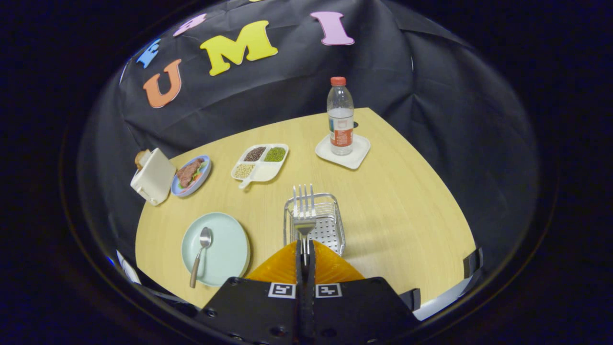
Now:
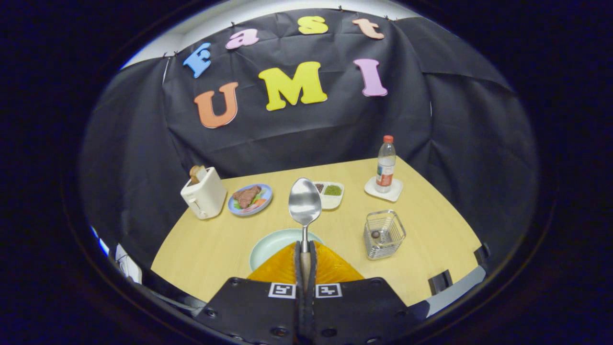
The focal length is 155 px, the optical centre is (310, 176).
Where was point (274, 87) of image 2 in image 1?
[216, 52]
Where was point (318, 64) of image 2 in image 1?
[266, 22]
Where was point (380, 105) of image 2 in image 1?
[347, 55]
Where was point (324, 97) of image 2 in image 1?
[274, 51]
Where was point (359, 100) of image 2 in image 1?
[317, 50]
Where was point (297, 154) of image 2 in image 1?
[247, 115]
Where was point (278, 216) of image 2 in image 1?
[213, 193]
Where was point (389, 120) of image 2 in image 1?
[358, 70]
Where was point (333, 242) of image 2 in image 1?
[262, 228]
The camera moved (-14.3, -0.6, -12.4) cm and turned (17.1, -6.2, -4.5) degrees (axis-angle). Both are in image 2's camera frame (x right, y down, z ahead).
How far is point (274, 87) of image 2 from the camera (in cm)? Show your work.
In image 1: (216, 52)
Lens distortion: too large to triangulate
Depth by eye: about 71.9 cm
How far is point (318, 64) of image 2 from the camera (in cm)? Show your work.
In image 1: (266, 22)
Lens distortion: too large to triangulate
Depth by eye: about 65.5 cm
